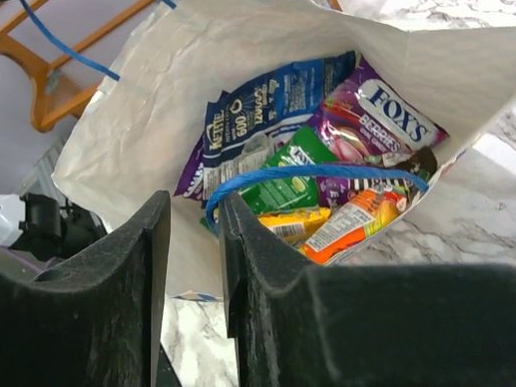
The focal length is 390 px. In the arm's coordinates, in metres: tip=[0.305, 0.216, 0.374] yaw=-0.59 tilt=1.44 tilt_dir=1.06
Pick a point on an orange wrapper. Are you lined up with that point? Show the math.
Orange wrapper: at (337, 236)
Going straight down, the gripper lands at: (377, 312)
Error right in the image ≈ 0.005 m, after correcting for the viewing angle (in raw pixels, the point is left of the landing spot)
Error up in the image ≈ 0.042 m
Image right, in the arm's axes = (cos(yaw), sin(yaw)) = (cos(-0.59), sin(-0.59)) = (0.831, -0.556)
Image up, in the arm's axes = (-sin(yaw), cos(yaw)) = (0.556, 0.831)
Move = error right × image right + error up × image up = 0.005 × (0.831, -0.556) + 0.042 × (0.556, 0.831) = (0.028, 0.032) m
Goal = tip + move = (0.305, 0.216) + (0.028, 0.032) = (0.333, 0.248) m
Length of the move = √(0.028² + 0.032²) = 0.043 m
Lined up (within 0.02 m)? 0.043 ≥ 0.02, so no
